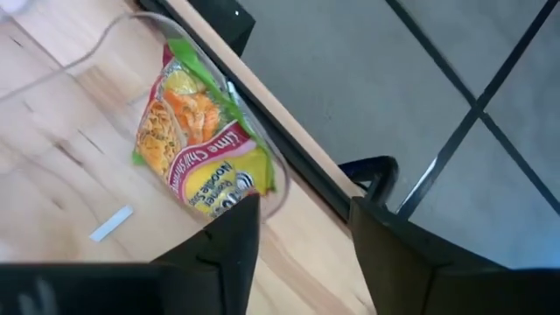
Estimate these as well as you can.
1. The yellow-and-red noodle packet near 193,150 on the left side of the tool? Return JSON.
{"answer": true}
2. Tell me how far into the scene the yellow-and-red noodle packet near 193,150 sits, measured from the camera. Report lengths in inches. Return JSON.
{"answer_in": 8.2}
